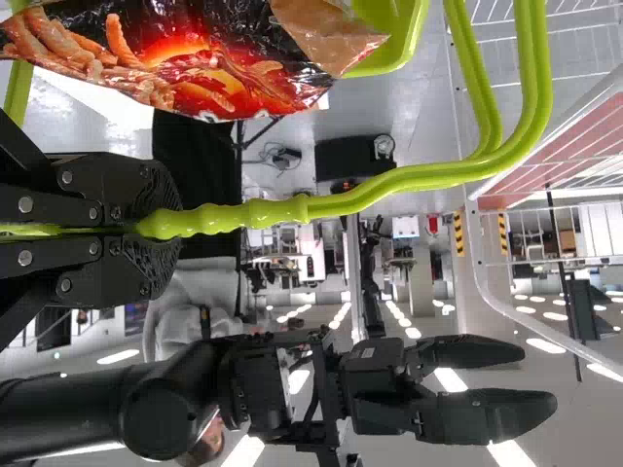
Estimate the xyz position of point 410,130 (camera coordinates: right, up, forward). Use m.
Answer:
(0.695, 0.692, 2.669)

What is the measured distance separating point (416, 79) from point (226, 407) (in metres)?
2.026

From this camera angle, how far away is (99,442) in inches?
13.23

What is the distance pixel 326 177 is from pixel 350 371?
8.150 ft

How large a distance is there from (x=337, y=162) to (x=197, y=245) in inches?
54.04

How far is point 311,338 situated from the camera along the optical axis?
1.167 ft

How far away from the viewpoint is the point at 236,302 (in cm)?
170.9

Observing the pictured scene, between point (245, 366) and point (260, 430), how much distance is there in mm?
63

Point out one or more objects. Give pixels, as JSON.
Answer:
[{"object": "black-and-red snack bag", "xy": [196, 59]}]

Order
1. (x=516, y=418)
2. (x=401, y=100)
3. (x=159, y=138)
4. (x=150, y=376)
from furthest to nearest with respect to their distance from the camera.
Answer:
(x=401, y=100)
(x=159, y=138)
(x=150, y=376)
(x=516, y=418)

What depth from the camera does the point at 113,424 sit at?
0.332 m

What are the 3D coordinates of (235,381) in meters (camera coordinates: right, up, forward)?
(-0.071, -0.144, 0.360)

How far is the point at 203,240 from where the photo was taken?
170.8cm

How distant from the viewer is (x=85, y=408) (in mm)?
338

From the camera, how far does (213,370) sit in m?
0.380

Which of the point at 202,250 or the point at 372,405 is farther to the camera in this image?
the point at 202,250

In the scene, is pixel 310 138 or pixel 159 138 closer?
pixel 159 138

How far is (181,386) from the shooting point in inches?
13.20
